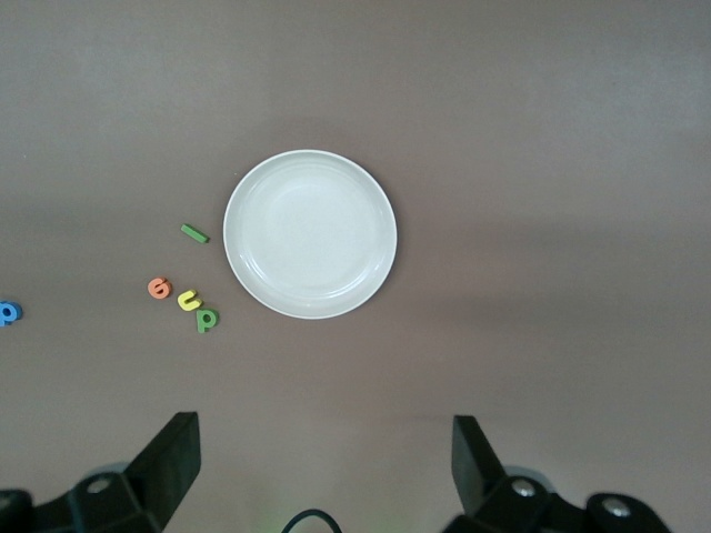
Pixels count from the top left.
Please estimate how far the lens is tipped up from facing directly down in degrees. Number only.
17
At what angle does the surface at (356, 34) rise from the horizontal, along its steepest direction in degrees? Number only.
0
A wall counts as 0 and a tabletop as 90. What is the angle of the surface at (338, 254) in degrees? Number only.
89
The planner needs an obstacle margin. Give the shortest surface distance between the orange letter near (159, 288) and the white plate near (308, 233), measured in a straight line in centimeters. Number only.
9.4
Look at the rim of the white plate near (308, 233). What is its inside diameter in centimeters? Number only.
18.8
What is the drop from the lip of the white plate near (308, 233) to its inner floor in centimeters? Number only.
2.1
